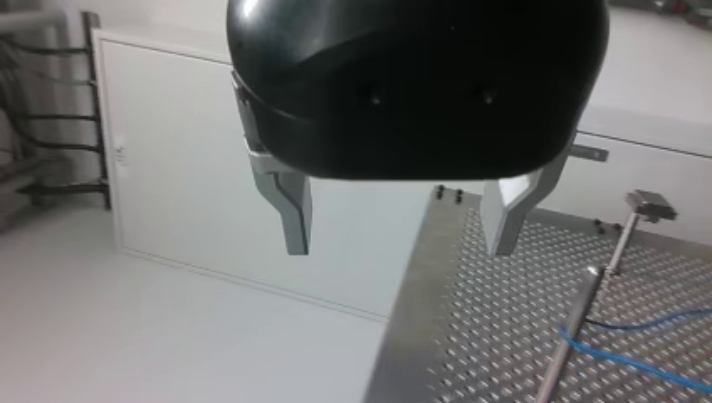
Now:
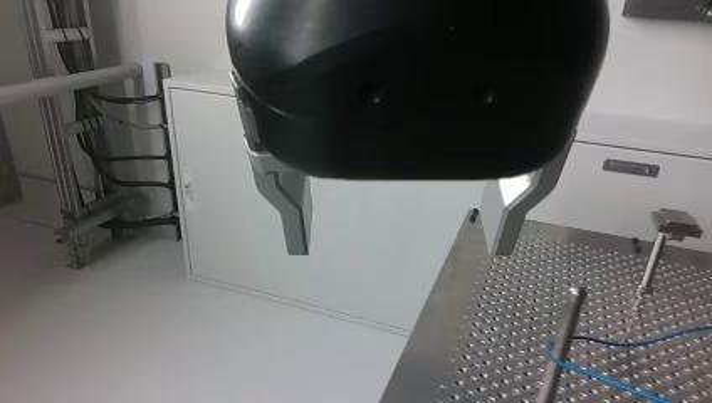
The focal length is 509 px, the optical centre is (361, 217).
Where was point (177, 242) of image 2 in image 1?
[105, 212]
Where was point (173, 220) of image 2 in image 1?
[101, 188]
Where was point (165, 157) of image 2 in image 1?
[93, 117]
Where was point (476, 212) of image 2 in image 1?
[442, 188]
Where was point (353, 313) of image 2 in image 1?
[299, 289]
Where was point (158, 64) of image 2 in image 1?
[85, 12]
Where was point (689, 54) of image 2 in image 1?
[640, 42]
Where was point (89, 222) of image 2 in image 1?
[5, 187]
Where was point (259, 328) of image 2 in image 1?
[198, 304]
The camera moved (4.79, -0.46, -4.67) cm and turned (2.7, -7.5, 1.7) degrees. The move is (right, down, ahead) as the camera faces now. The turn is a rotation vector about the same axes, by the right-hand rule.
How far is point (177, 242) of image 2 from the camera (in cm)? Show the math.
Same point in image 1: (105, 212)
Lens distortion: small
Without the rotation = (105, 212) rotated by (-2.7, 7.5, -1.7) degrees = (184, 242)
Parallax in x = 184 − 177 = 7 px, too small to triangulate
Estimated depth ≈ 206.7 cm
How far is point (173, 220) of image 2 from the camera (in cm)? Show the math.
Same point in image 1: (101, 188)
Lens distortion: small
Without the rotation = (101, 188) rotated by (-2.7, 7.5, -1.7) degrees = (180, 219)
Parallax in x = 180 − 173 = 7 px, too small to triangulate
Estimated depth ≈ 197.8 cm
